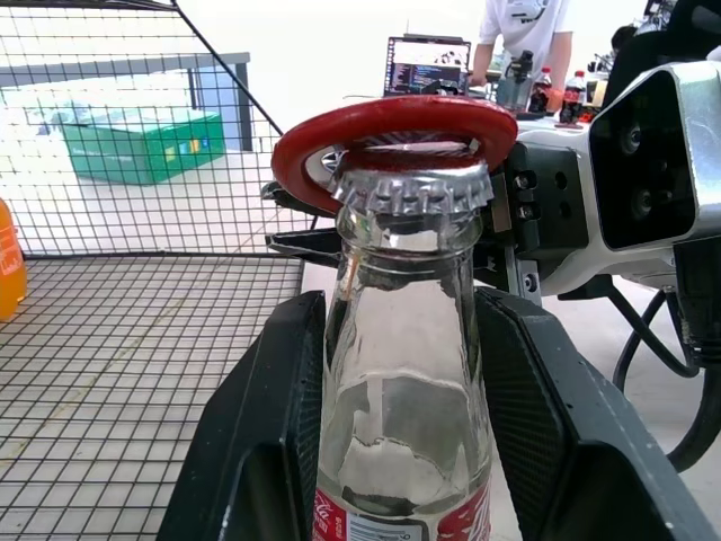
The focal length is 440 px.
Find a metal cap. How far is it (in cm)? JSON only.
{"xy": [446, 180], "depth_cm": 7.8}
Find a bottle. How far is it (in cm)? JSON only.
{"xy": [386, 369], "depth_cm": 9.3}
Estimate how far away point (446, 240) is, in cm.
8.3
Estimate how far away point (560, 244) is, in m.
0.142
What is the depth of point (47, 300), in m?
0.332
